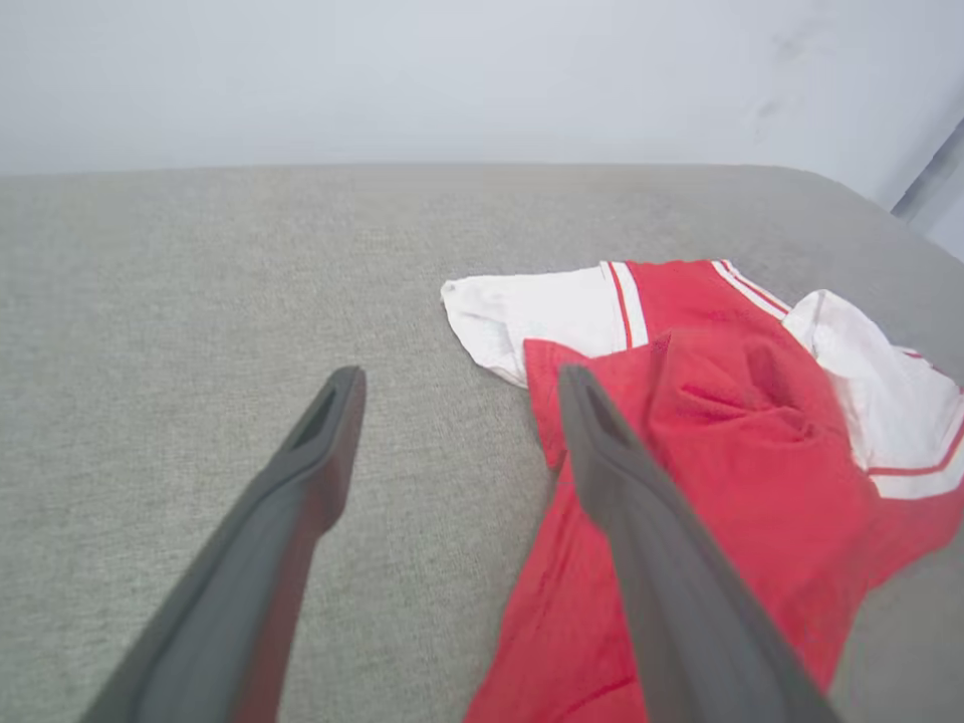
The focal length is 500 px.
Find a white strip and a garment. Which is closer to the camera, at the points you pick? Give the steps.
White strip: pixel (735, 282), depth ≈ 35.6 cm
Garment: pixel (690, 357), depth ≈ 22.0 cm
Depths: 22.0 < 35.6
Closer: garment
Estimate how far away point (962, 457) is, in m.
0.27
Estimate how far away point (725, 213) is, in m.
0.46
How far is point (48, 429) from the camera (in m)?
0.21
